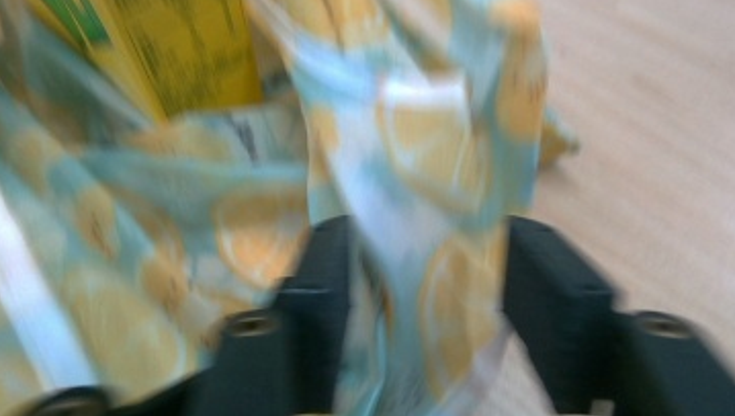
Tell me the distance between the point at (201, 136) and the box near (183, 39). 2.9cm
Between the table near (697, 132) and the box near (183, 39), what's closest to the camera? The box
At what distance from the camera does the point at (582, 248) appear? 15.6cm
